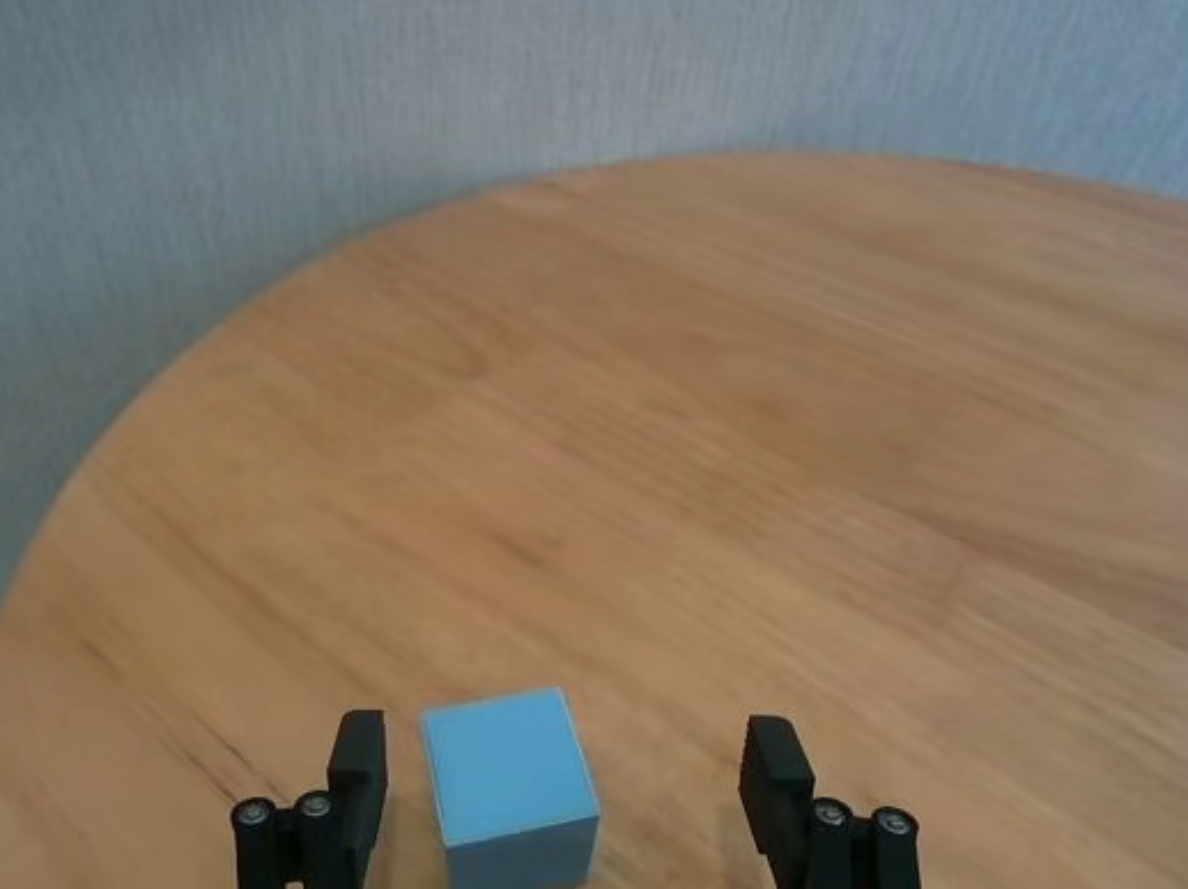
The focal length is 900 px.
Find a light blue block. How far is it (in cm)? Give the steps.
Location: (511, 777)
Opposite edges: (437, 811), (590, 783)
Apparent span = sqrt((590 - 437)**2 + (811 - 783)**2) = 156 px
Actual span ~ 3.0 cm
Depth = focal length * actual span / apparent span = 900 * 3.0 / 156 = 17.3 cm
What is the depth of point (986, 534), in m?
0.268
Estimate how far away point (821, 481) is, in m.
0.285
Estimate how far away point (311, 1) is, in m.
0.369
